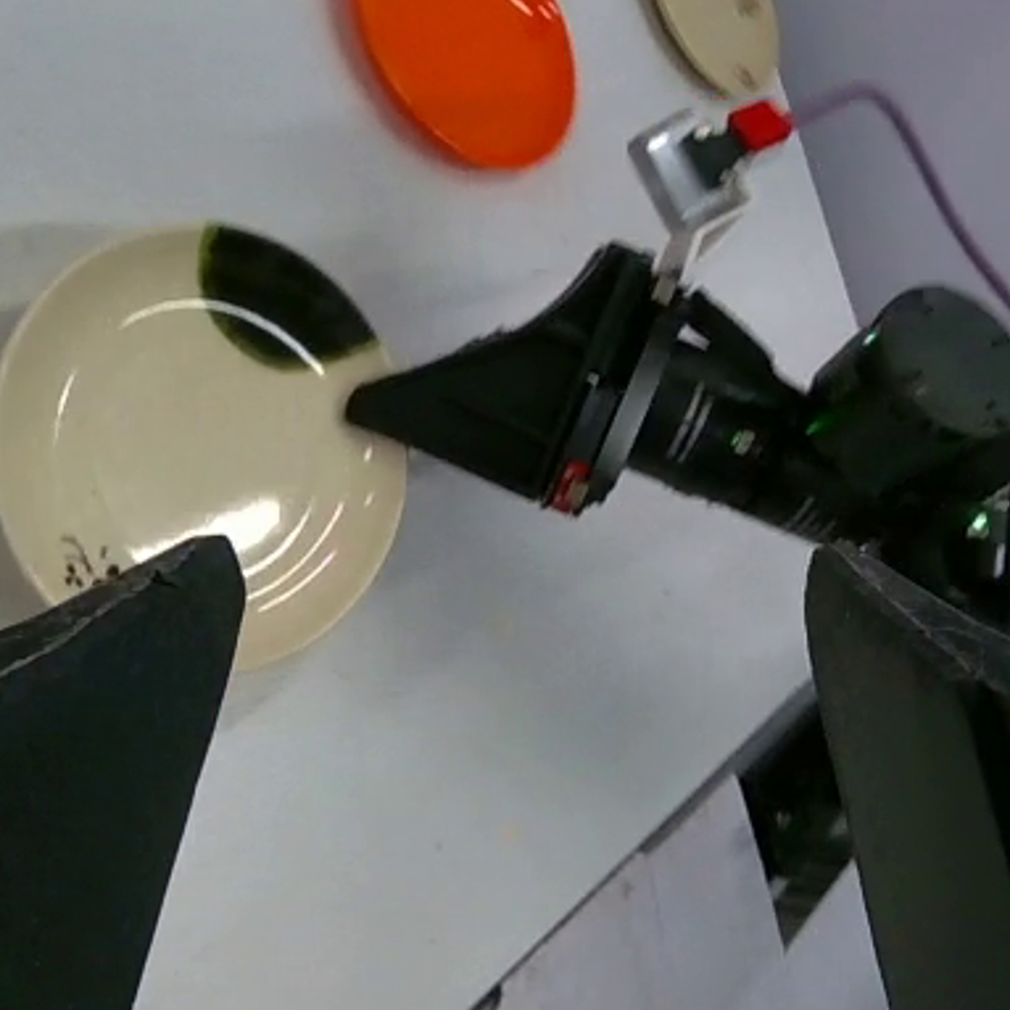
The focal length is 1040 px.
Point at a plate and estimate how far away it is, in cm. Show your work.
Pixel: (172, 383)
Endpoints: (2, 365), (402, 506)
Apparent size = √((402 − 2)² + (506 − 365)²) = 424 px
Actual size ≈ 14.9 cm
Distance = focal length × actual size / apparent size = 1040 × 14.9 / 424 = 36.5 cm
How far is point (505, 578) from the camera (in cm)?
50.1
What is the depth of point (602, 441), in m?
0.369
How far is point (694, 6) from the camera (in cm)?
71.6
